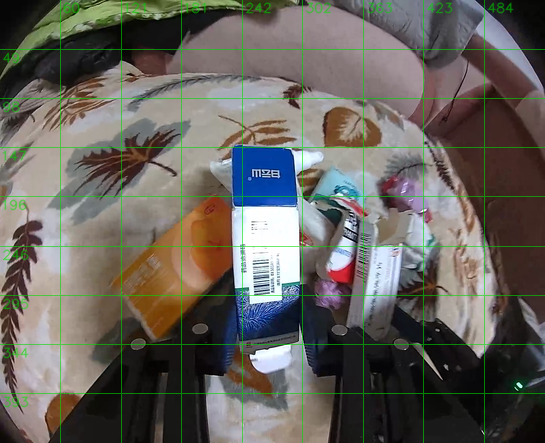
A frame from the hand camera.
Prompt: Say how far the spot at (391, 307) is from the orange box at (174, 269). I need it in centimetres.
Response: Straight line: 18 centimeters.

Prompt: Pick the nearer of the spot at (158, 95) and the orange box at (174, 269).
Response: The orange box at (174, 269), it seems.

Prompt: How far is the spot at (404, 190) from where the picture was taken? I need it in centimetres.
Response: About 22 centimeters from the camera.

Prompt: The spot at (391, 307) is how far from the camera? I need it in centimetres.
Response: I'd say 15 centimeters.

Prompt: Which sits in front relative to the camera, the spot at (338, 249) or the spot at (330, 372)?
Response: The spot at (330, 372) is closer.

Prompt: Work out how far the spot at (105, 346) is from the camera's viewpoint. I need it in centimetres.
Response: Looks like 11 centimeters.

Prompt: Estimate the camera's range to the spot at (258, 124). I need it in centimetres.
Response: 23 centimeters.

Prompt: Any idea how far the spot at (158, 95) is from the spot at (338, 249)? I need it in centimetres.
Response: 31 centimeters or so.

